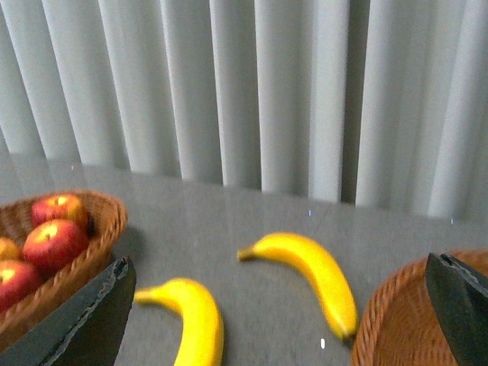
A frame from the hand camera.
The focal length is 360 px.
> If you numbered the banana near (303, 253) and the apple near (0, 285) from right to left, which would get number 1: the apple near (0, 285) or the banana near (303, 253)?
the banana
> With only rightward moves allowed in the camera's view, which of the apple near (0, 285) or the banana near (303, 253) should be moved to close the gap between them?
the apple
